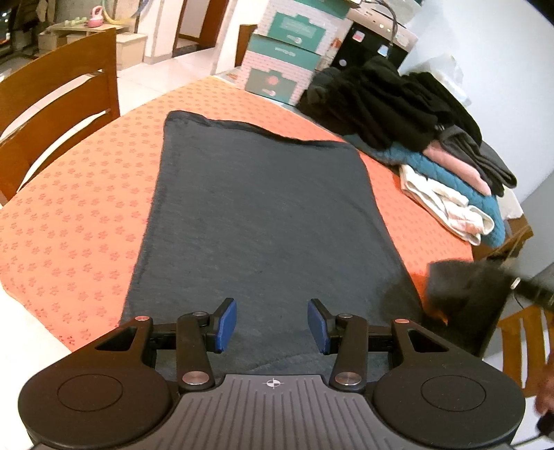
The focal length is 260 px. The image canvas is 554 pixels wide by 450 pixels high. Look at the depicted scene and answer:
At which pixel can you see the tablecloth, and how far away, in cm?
[80, 208], 25.2 cm

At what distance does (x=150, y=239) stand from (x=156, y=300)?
73 millimetres

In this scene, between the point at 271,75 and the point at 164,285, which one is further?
the point at 271,75

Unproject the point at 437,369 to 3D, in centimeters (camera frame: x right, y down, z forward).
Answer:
(4.4, 3.8, 5.5)

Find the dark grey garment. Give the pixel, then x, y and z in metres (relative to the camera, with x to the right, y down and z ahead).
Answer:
[263,222], at (-0.021, -0.017, 0.338)

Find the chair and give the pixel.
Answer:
(63, 112)

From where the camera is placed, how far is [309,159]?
45.1 centimetres

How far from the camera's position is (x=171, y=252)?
268 millimetres

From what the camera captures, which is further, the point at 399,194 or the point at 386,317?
the point at 399,194

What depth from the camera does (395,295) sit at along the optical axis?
0.350m

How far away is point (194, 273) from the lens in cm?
26.5

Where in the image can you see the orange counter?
(69, 222)

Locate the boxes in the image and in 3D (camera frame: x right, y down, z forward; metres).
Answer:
(287, 59), at (0.018, -0.405, 0.496)

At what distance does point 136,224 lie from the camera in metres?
0.272

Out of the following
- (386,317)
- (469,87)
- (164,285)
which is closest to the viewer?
(164,285)

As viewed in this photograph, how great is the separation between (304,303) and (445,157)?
47.4 centimetres

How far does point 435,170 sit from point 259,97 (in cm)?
44.9

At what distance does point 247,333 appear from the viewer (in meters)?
0.250

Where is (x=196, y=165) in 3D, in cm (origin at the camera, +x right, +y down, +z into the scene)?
(-12.0, -10.0, 34.9)

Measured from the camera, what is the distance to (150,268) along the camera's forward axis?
0.249m

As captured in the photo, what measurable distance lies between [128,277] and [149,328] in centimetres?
19.1

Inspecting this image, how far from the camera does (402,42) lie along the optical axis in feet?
2.251
